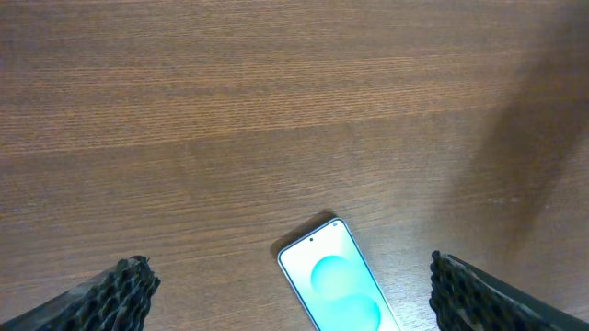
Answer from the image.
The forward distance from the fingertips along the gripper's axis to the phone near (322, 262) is 13.4 cm.
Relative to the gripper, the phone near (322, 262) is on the right.
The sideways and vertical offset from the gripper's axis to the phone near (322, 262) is 2.5 cm right and 12.6 cm down.
